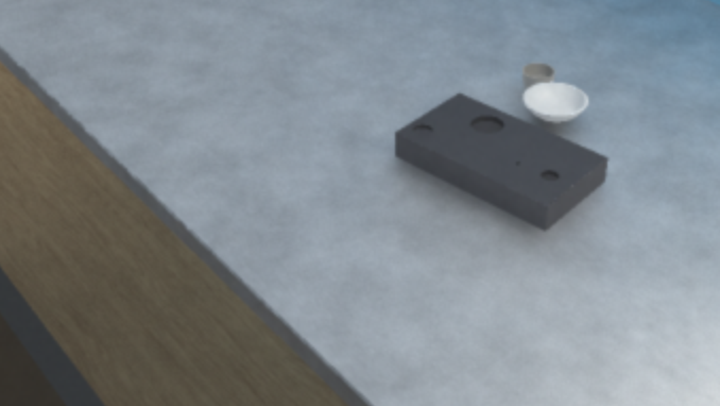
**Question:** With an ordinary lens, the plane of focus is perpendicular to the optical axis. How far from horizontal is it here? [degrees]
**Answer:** approx. 53 degrees

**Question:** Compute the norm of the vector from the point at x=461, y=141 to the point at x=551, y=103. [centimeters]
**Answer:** approx. 17 cm

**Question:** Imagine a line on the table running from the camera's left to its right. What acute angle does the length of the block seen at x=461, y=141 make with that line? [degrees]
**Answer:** approx. 44 degrees

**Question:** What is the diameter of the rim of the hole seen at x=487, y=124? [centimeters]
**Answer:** approx. 4 cm

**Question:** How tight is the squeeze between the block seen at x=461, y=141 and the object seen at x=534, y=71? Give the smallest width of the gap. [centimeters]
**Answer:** approx. 11 cm

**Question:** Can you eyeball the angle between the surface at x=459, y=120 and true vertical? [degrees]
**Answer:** approx. 89 degrees

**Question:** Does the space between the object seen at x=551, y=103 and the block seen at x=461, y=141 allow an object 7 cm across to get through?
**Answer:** nope

